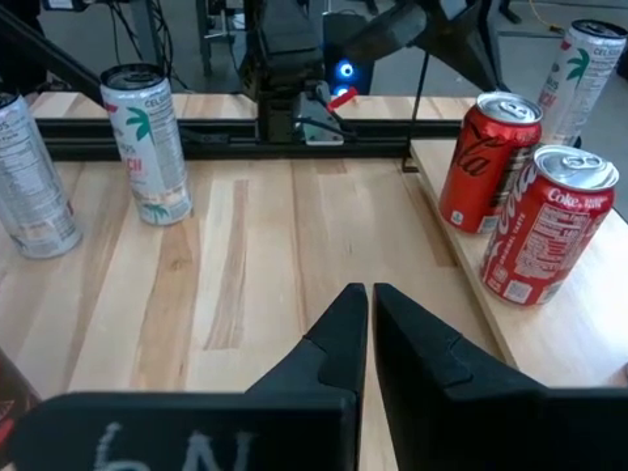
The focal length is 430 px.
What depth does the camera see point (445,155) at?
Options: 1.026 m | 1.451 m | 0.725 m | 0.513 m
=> 0.513 m
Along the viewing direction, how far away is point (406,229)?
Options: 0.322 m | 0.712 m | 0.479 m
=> 0.479 m
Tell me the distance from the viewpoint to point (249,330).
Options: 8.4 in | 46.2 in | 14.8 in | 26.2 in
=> 14.8 in
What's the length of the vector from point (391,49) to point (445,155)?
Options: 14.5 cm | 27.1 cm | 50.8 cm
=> 27.1 cm
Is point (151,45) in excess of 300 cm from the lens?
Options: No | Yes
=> No
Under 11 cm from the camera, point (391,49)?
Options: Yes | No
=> No
